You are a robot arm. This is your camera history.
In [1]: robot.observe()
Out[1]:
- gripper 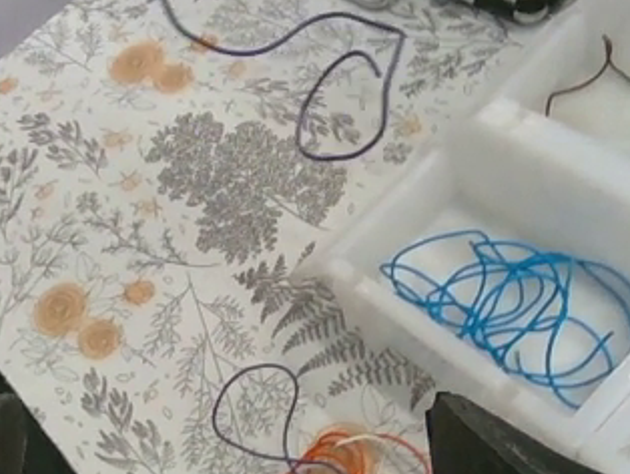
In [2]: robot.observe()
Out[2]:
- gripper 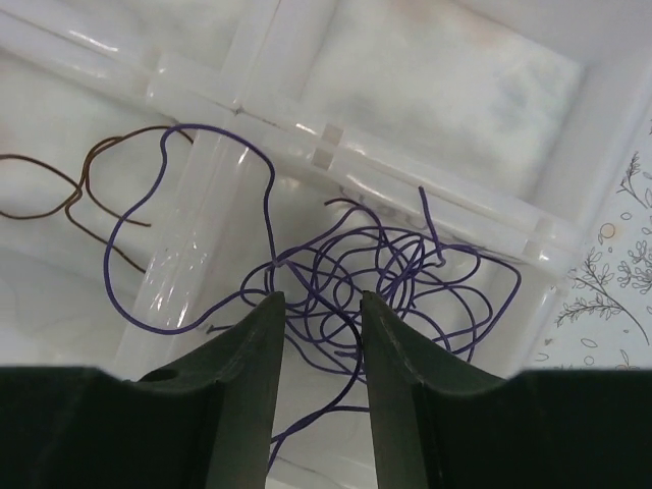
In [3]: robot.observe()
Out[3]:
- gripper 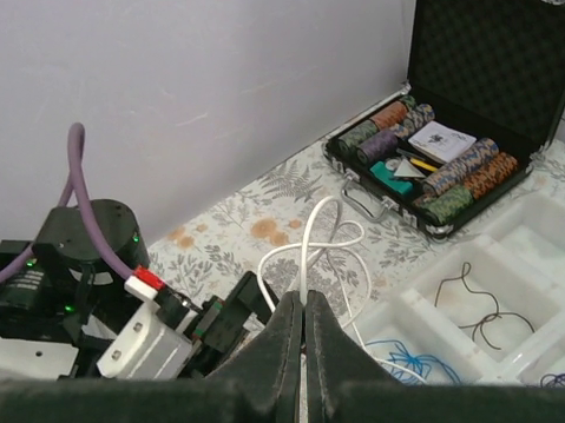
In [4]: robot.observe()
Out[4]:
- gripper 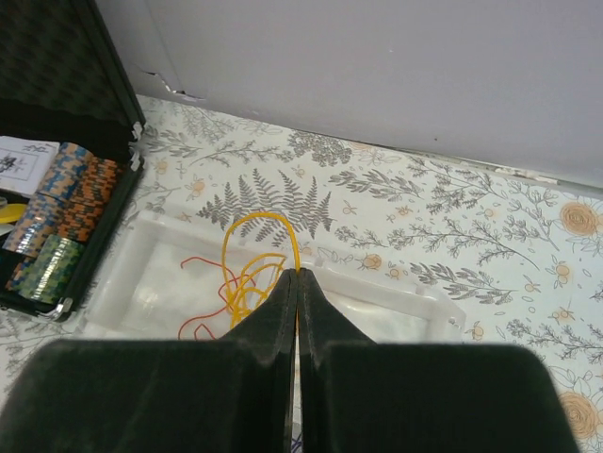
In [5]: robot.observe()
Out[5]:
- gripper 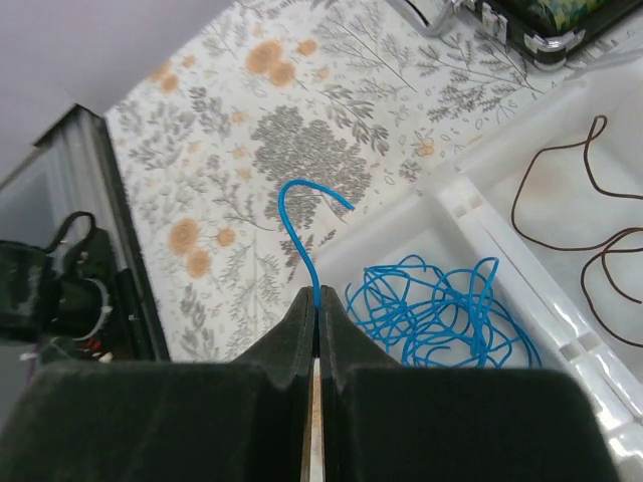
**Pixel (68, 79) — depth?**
Around 53 centimeters.

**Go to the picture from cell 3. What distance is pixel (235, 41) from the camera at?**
Around 78 centimeters.

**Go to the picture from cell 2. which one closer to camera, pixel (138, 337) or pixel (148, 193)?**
Pixel (138, 337).

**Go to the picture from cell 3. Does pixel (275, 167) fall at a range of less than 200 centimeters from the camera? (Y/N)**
Y.

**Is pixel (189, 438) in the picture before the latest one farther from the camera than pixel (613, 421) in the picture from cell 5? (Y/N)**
N.

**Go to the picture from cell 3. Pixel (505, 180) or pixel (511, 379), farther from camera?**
Pixel (505, 180).

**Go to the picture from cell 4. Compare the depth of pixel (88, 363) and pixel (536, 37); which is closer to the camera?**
Pixel (88, 363).

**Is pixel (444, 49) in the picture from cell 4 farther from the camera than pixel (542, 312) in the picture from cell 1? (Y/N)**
N.

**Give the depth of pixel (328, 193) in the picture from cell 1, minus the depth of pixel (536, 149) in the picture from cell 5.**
23 centimeters.

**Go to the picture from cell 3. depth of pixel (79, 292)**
Around 34 centimeters.

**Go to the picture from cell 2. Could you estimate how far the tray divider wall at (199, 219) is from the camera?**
Around 15 centimeters.

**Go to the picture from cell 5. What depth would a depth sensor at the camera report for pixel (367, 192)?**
Around 34 centimeters.

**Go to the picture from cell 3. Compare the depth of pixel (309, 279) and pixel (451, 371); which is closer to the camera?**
Pixel (451, 371).

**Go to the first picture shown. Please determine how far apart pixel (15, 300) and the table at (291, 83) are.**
Around 25 centimeters.

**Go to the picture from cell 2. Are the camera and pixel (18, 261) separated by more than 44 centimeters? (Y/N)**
N.

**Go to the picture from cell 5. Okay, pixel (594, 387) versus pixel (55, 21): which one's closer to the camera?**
Pixel (594, 387).

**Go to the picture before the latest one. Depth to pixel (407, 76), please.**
Around 36 centimeters.

